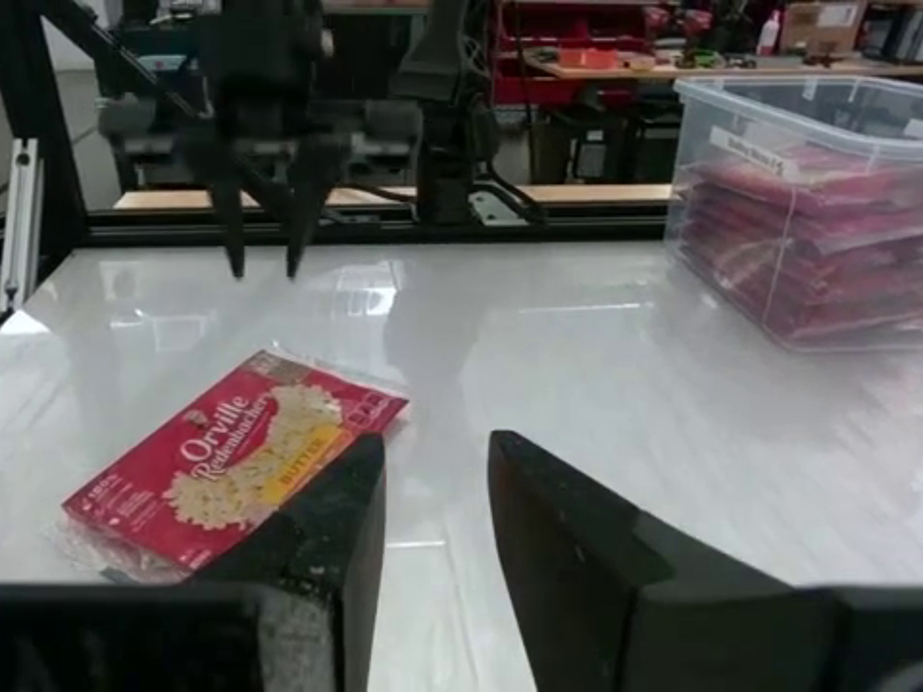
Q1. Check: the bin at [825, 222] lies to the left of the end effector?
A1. no

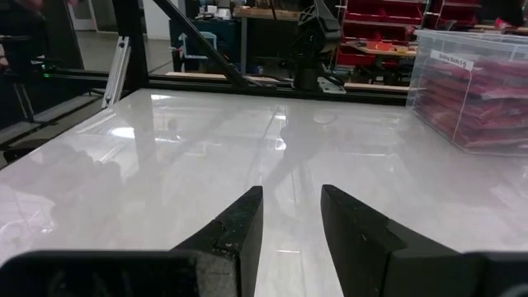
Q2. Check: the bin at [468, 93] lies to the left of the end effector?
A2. no

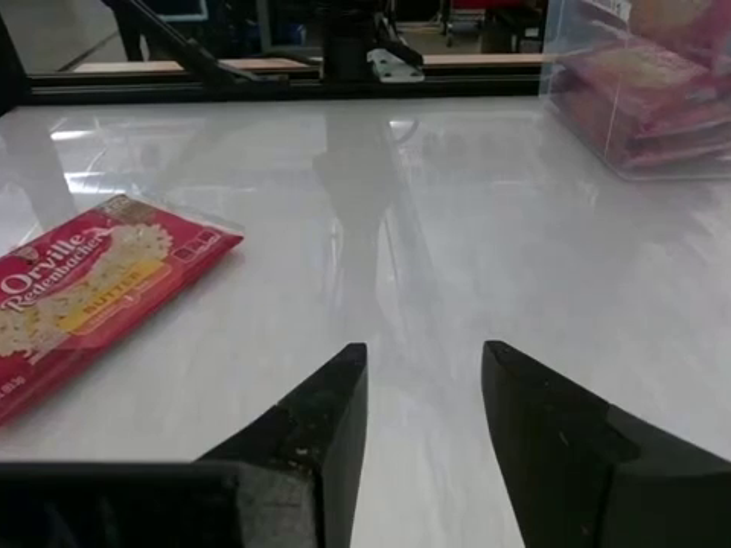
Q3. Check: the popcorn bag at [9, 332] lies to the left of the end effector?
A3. yes

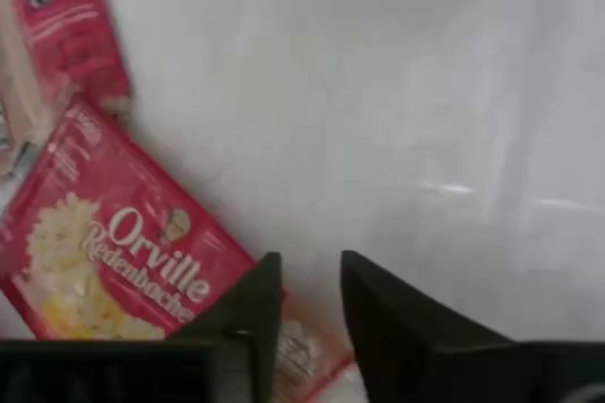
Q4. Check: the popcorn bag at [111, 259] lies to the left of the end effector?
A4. yes

